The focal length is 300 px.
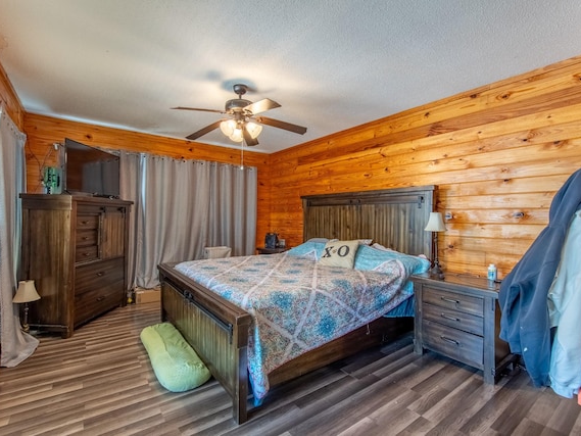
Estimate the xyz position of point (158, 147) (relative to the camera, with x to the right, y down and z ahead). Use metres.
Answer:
(-2.01, -1.08, 4.57)

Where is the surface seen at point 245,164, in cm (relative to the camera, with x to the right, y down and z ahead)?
(-82, -97, 547)

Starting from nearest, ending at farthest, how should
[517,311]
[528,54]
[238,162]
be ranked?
[517,311] < [528,54] < [238,162]

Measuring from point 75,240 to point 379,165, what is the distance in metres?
3.49

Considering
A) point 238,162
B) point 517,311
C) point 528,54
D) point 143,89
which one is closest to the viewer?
point 517,311

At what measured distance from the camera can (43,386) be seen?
2.15 meters

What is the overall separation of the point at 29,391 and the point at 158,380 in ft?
2.81

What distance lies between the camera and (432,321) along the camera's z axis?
8.67 feet

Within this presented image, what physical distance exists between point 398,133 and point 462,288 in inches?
75.2

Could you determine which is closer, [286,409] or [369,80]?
[286,409]

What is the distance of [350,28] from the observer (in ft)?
6.36

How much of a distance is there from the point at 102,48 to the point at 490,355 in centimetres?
368

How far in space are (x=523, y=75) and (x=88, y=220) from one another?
176 inches

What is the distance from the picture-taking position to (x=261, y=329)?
75.4 inches

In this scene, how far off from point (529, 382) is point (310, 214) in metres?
3.00

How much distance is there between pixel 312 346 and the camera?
2.20 metres

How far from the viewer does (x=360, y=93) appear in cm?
295

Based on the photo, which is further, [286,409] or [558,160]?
[558,160]

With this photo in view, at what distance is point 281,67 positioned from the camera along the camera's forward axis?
8.02 feet

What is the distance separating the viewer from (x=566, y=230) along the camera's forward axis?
1.71 m

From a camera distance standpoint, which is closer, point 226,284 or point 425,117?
point 226,284

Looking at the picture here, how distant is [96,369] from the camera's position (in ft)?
7.91

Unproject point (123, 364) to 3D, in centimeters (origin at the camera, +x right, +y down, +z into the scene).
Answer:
(-140, 122, 251)
